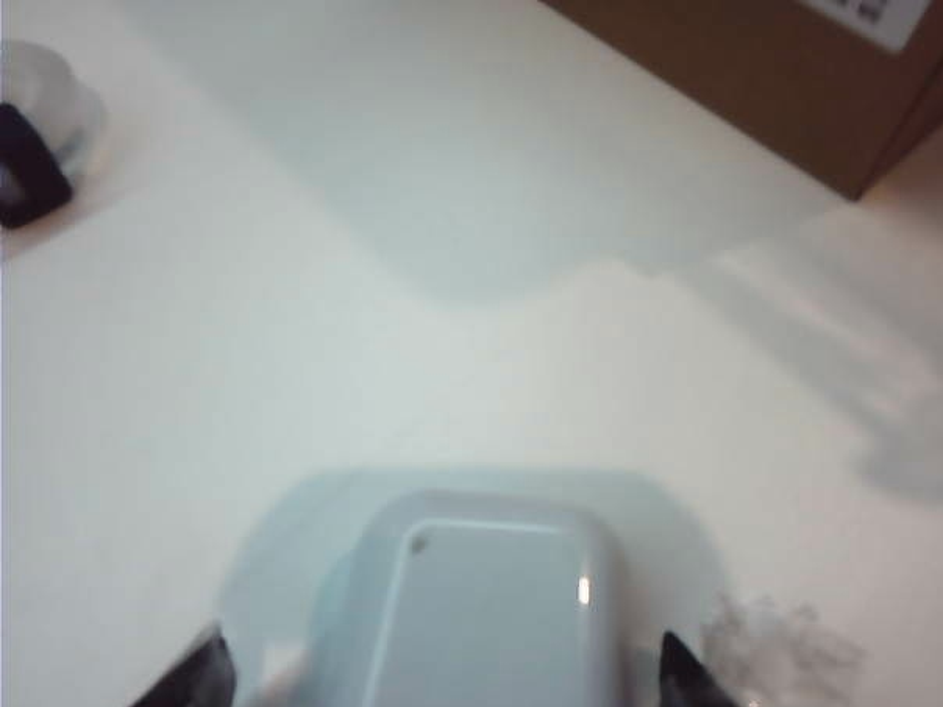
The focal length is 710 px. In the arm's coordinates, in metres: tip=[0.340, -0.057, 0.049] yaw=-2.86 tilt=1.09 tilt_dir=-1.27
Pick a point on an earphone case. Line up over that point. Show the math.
Earphone case: at (476, 632)
Going straight down, the gripper lands at: (444, 662)
Error right in the image ≈ 0.004 m
Error up in the image ≈ 0.004 m
Image right, in the arm's axes = (cos(yaw), sin(yaw)) = (cos(-2.86), sin(-2.86)) = (-0.961, -0.278)
Image up, in the arm's axes = (-sin(yaw), cos(yaw)) = (0.278, -0.961)
Move = error right × image right + error up × image up = 0.004 × (-0.961, -0.278) + 0.004 × (0.278, -0.961) = (-0.003, -0.005) m
New position = tip + move = (0.340, -0.057) + (-0.003, -0.005) = (0.337, -0.062) m
Distance to move = √((-0.003)² + (-0.005)²) = 0.006 m
Already lined up (within 0.02 m)? 0.006 < 0.02, so yes
